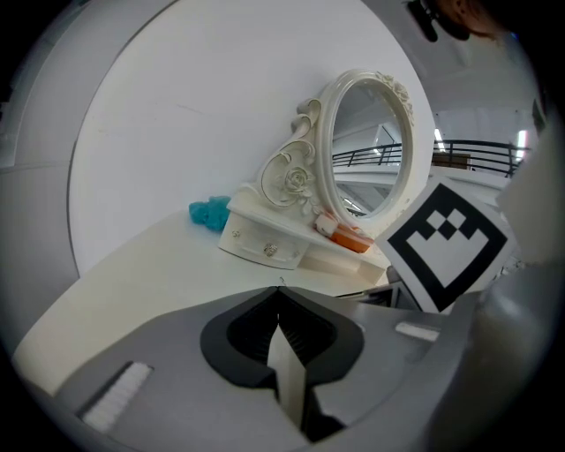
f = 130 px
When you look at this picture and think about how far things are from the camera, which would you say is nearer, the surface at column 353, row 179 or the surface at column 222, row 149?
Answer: the surface at column 222, row 149
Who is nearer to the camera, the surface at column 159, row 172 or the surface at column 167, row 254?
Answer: the surface at column 167, row 254
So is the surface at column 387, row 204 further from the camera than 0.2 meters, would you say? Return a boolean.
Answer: true
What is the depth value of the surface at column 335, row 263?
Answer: 0.467 meters
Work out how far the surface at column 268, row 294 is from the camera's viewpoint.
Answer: 0.092 meters
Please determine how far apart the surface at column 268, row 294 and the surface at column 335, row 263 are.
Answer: 0.444 meters
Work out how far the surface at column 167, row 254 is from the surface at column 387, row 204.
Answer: 0.718 meters
